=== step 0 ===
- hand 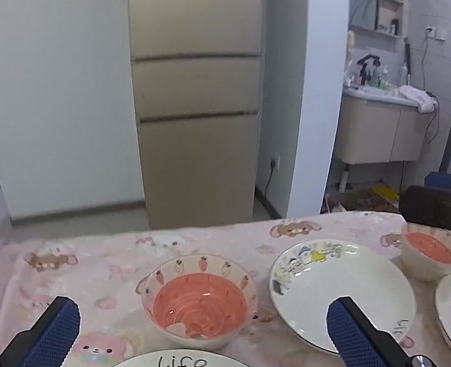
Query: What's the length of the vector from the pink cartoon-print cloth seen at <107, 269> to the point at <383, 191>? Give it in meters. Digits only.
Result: 2.37
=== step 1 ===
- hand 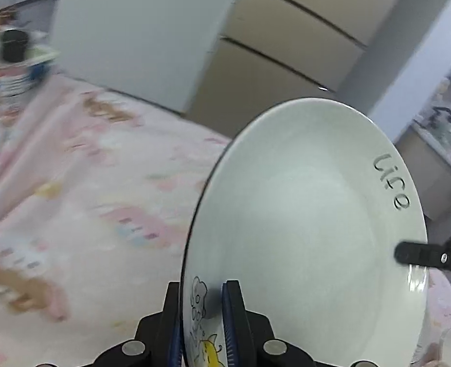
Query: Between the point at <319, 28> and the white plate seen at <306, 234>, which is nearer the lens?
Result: white plate seen at <306, 234>
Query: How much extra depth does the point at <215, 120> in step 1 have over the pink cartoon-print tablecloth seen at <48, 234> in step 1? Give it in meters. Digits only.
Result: 1.07
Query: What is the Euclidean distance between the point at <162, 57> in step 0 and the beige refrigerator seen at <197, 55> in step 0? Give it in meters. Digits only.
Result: 0.13
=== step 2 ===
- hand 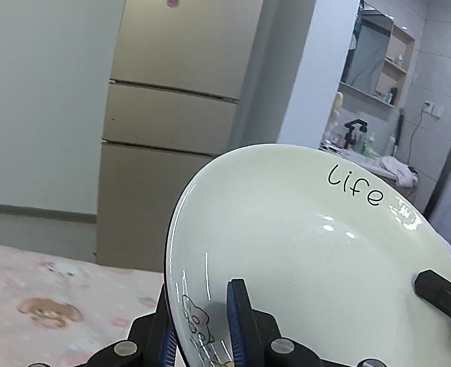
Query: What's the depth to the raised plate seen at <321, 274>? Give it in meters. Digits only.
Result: 0.18
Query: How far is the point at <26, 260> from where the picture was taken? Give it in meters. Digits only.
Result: 0.42
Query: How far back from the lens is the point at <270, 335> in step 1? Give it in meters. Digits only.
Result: 0.08
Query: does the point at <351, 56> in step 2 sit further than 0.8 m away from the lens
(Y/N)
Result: Y
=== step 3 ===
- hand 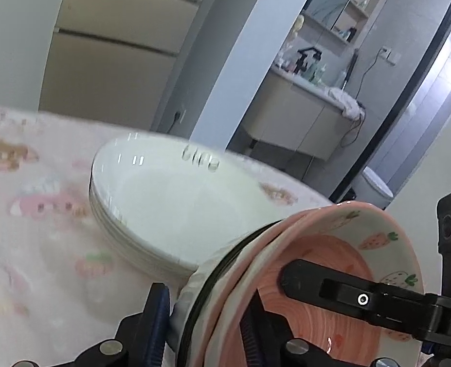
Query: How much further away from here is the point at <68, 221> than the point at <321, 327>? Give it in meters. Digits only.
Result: 0.10
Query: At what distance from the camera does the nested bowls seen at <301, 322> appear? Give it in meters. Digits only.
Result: 0.15
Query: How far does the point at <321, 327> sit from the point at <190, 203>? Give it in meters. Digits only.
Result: 0.24
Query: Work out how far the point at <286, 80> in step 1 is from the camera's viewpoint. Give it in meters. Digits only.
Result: 1.15
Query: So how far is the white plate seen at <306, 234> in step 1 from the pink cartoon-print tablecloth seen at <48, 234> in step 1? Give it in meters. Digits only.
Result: 0.20
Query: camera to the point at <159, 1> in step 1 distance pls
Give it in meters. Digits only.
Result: 1.38
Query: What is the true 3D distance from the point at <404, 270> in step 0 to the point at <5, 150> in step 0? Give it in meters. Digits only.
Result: 1.95
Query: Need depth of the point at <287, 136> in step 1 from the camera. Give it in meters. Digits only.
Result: 0.15
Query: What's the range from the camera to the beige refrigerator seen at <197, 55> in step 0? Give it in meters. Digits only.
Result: 1.09
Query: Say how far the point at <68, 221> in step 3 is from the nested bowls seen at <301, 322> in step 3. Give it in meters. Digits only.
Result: 0.22
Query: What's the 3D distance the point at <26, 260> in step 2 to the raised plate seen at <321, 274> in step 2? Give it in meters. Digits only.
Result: 0.47
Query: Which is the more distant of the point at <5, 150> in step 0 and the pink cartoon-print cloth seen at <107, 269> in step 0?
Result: point at <5, 150> in step 0
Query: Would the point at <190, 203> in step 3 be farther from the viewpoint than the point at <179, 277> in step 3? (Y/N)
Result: Y
